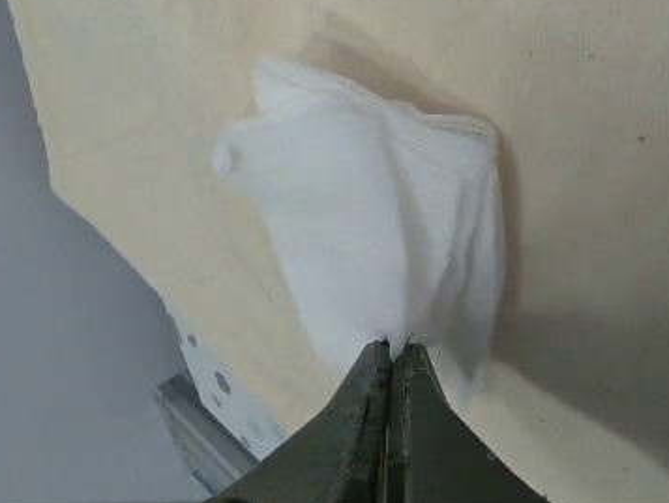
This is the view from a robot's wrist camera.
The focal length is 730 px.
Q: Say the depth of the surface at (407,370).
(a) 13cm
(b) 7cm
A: a
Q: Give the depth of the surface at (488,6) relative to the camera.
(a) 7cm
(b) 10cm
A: b
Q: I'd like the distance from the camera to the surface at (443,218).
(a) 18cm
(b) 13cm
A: b
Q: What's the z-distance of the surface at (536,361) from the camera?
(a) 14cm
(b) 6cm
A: a
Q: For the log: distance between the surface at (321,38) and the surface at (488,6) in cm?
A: 4cm.
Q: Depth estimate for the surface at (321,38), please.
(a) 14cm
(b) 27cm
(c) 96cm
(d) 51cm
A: a
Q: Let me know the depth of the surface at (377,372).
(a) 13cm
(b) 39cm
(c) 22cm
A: a
